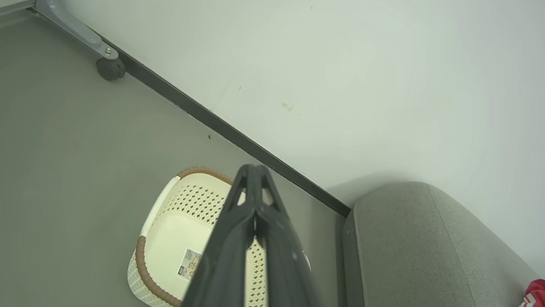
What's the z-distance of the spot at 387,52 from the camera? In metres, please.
About 0.58 metres from the camera.

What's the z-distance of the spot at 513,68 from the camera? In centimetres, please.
Depth: 56 centimetres.

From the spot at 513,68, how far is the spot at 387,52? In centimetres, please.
It's about 27 centimetres.

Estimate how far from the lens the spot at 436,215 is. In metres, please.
0.63 metres or so.

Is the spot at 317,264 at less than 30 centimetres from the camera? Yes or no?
no

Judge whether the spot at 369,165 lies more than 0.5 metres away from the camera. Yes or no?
yes

